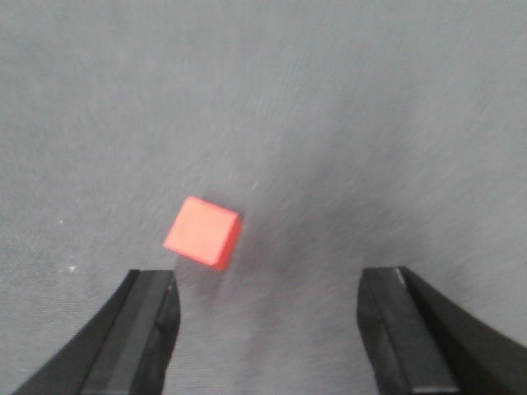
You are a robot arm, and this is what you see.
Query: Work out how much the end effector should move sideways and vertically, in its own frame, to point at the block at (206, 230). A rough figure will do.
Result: Left by 0.03 meters, down by 0.05 meters.
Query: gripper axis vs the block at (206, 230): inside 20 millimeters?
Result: No.
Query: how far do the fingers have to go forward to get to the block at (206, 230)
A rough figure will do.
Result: 0.13 meters.
